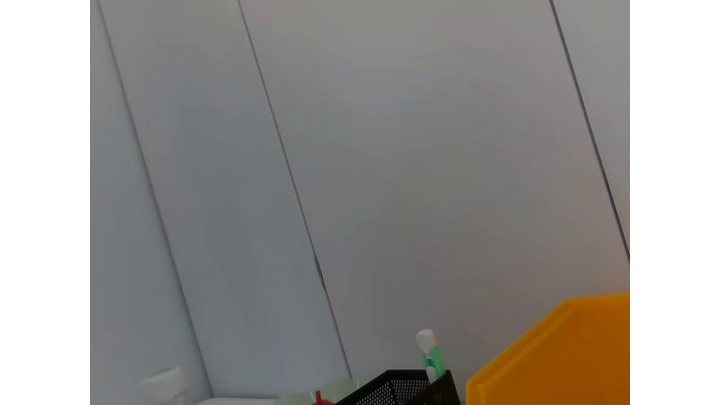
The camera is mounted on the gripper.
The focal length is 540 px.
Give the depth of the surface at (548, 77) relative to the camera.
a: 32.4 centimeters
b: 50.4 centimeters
b: 50.4 centimeters
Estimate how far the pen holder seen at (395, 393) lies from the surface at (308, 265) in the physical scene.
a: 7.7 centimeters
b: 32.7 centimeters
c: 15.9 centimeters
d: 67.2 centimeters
b: 32.7 centimeters
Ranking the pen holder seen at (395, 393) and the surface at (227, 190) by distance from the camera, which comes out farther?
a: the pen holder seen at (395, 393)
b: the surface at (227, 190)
b: the surface at (227, 190)
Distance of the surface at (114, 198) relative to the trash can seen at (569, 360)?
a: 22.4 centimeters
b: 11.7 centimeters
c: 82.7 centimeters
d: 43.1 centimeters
c: 82.7 centimeters
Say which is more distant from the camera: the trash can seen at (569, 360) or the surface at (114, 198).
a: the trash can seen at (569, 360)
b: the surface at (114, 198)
b: the surface at (114, 198)
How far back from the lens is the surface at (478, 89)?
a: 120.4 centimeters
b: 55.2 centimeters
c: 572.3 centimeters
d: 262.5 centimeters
b: 55.2 centimeters
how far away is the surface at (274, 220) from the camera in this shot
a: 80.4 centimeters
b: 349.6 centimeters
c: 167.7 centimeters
a: 80.4 centimeters
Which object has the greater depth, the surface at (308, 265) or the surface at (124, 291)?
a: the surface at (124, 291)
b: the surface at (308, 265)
a: the surface at (124, 291)
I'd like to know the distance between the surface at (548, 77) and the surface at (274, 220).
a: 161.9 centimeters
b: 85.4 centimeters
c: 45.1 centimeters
c: 45.1 centimeters
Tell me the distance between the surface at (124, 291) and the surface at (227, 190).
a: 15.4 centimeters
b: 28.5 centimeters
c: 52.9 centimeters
b: 28.5 centimeters
